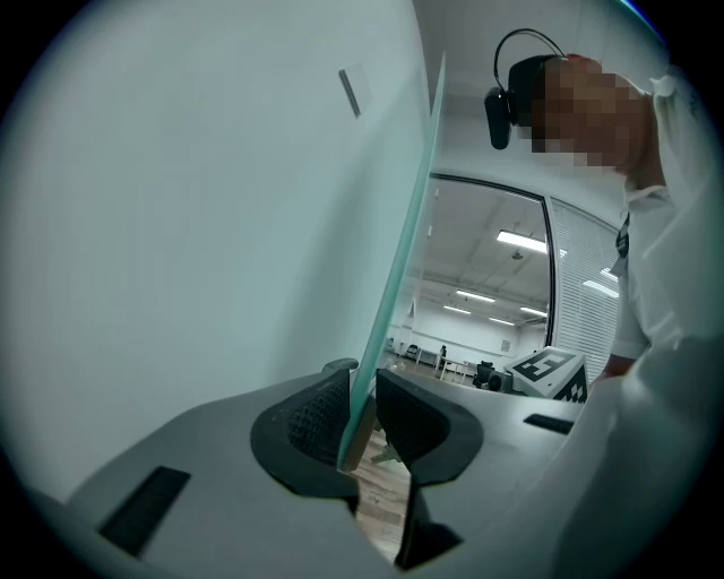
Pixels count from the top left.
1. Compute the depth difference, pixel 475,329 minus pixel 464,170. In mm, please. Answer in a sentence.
Pixel 475,329 is 3193 mm farther back.
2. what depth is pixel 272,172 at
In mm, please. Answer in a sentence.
I'd say 135 mm.
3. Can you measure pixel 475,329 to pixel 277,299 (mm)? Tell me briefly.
Estimated: 5422 mm.
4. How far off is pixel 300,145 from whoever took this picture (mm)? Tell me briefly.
Maybe 149 mm.
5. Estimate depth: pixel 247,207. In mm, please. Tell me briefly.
Depth: 126 mm.
